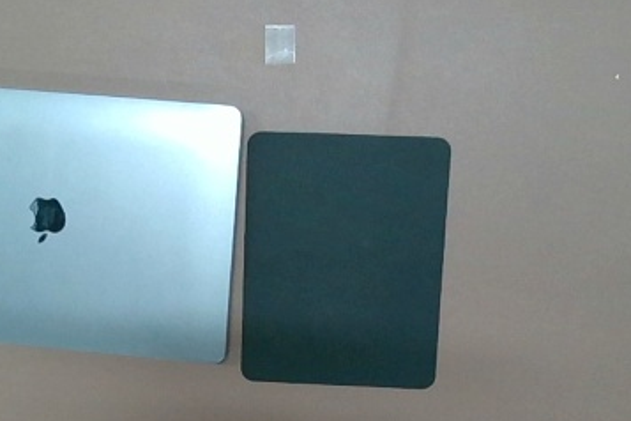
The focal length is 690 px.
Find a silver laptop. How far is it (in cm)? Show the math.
Location: (64, 220)
Edges: (41, 345), (60, 95)
Size in the image = √((60 − 41)² + (345 − 95)²) = 251 px
Real size ≈ 20.8 cm
Distance from the camera = focal length × real size ÷ size in the image = 690 × 20.8 ÷ 251 = 57.2 cm
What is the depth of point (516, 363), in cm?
57.0
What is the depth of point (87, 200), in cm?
55.8
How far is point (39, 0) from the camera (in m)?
0.549
